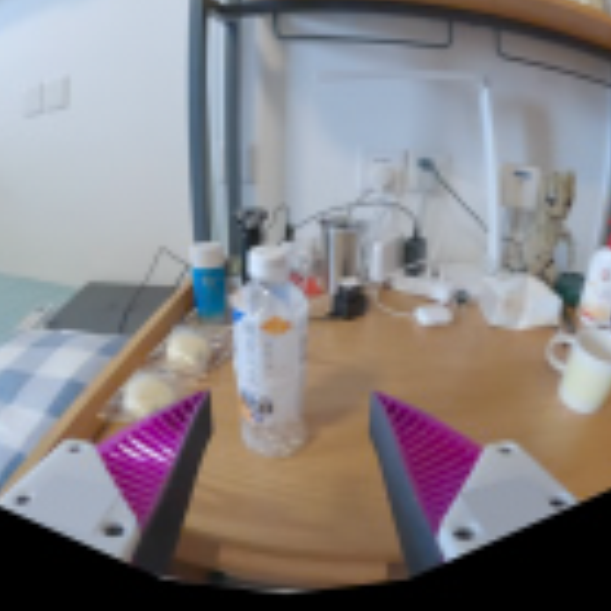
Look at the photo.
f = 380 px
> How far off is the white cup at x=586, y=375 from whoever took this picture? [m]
0.351
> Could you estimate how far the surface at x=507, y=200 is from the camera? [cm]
63.2
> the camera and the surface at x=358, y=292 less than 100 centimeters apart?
Yes
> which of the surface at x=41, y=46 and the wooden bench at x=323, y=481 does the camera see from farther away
surface at x=41, y=46
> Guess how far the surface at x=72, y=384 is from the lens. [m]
0.459
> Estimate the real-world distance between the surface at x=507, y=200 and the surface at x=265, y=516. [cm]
64.9
